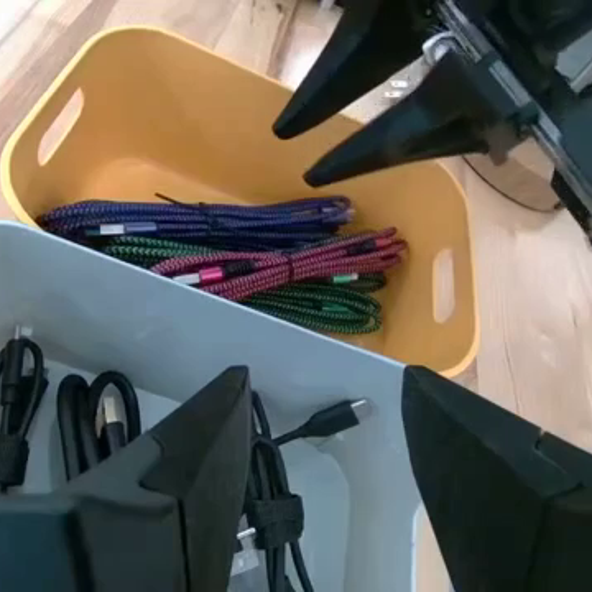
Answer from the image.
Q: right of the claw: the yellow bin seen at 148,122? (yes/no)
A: no
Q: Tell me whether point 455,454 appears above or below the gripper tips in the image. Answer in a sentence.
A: Point 455,454 appears below the gripper tips in the image.
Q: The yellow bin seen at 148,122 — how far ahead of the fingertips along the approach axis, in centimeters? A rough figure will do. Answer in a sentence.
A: Looking down the gripper's axis, the fingertips are behind the yellow bin seen at 148,122 by 22 centimeters.
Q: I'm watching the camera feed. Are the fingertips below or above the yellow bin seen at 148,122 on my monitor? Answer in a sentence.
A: The fingertips appear below the yellow bin seen at 148,122 in the picture.
